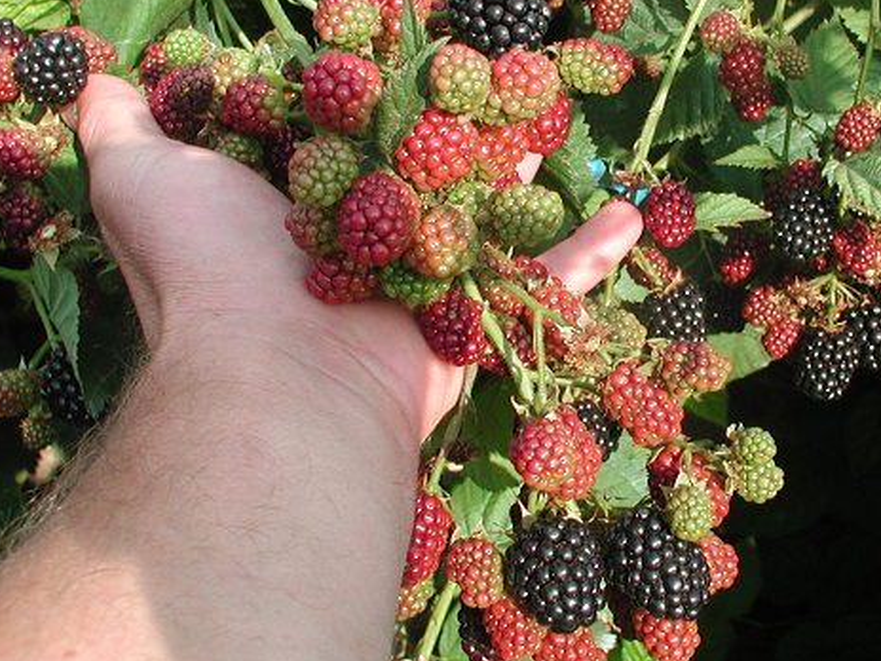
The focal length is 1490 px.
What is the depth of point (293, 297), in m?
0.342
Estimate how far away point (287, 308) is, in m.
0.340
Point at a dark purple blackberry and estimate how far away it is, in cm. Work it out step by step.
Location: (656, 566)
Endpoints: (616, 523), (699, 612)
Size in pixels = √((699 - 616)² + (612 - 523)²) = 122 px
Real size ≈ 2.7 cm
Depth = focal length · real size / size in pixels = 1490 · 2.7 / 122 = 33.0 cm
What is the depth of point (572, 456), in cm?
31.4
